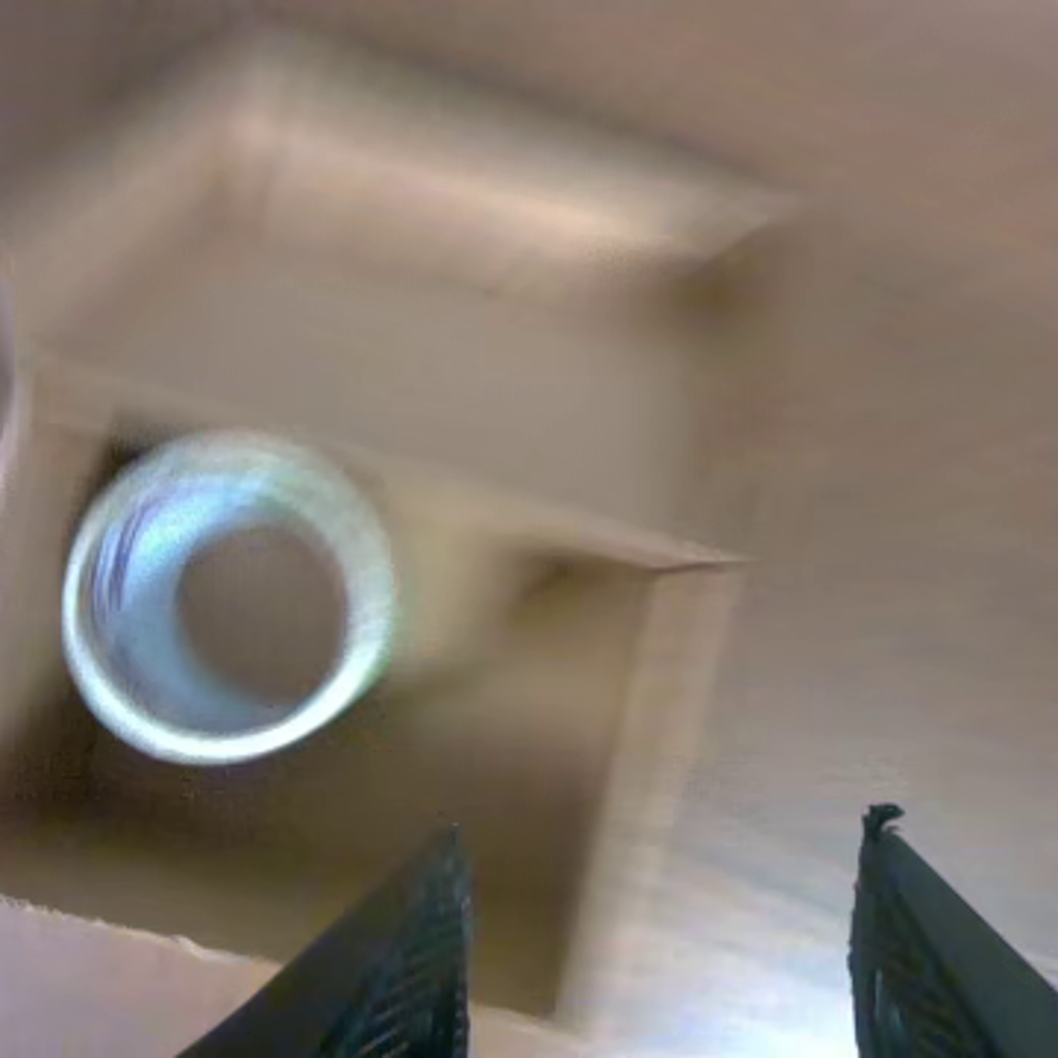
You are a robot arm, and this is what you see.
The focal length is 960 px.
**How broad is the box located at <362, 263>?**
It's about 0.247 m across.

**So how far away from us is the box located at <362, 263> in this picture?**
It's roughly 0.377 m from the lens.

